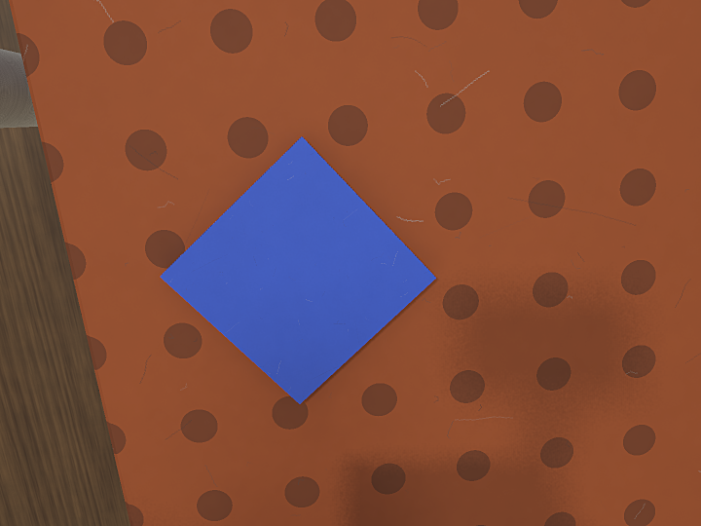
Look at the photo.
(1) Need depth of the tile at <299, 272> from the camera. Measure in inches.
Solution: Close to 9.8in.
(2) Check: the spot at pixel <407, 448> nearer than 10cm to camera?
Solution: No
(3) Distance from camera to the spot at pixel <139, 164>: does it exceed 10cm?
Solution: Yes
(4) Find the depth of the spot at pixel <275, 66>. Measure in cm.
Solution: I'd estimate 23.7cm.
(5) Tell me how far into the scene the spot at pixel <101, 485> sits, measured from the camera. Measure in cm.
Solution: The camera is 113.1cm from the spot at pixel <101, 485>.
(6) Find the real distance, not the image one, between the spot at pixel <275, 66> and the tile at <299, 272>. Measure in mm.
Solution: Close to 80mm.
